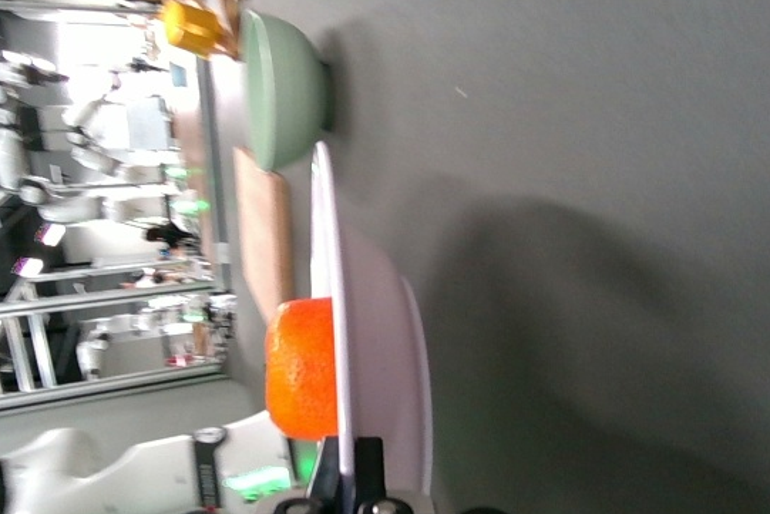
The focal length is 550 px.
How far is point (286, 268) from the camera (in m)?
0.69
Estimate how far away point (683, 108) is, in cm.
15.4
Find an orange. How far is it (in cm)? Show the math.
Position in the image: (301, 369)
Endpoints: (297, 300), (303, 440)
Apparent span = sqrt((303 - 297)**2 + (440 - 300)**2) = 140 px
Actual span ~ 5.6 cm
Depth = focal length * actual span / apparent span = 550 * 5.6 / 140 = 22.0 cm
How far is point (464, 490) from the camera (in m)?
0.30
